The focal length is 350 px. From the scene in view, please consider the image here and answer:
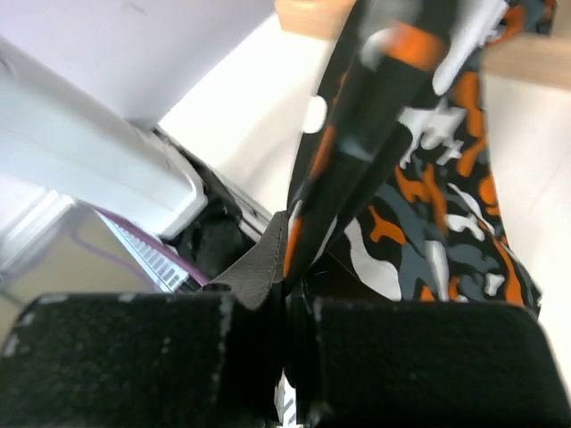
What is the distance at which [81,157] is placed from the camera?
194mm

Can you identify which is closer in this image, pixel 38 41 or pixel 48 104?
pixel 48 104

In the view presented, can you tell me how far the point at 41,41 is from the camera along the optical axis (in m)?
0.42

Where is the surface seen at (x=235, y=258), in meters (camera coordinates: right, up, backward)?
(-0.052, -0.042, -0.317)

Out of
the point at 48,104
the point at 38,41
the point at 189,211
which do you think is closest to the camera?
the point at 48,104

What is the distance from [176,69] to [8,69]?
44.6cm

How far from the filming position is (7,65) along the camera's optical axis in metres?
0.15

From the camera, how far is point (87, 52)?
1.512ft

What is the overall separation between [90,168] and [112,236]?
34.9 centimetres

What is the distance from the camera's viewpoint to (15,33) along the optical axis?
0.40 meters

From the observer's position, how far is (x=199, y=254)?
29.6cm

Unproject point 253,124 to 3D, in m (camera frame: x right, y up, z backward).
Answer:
(-0.059, 0.131, -0.524)

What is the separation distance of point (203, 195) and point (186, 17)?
38.7 cm

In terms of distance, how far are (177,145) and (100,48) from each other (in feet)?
0.53

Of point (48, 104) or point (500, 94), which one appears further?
point (500, 94)

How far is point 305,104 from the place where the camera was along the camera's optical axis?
522mm

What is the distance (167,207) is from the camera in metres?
0.26

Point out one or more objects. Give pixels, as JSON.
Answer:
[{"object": "patterned shorts", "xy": [428, 196]}]
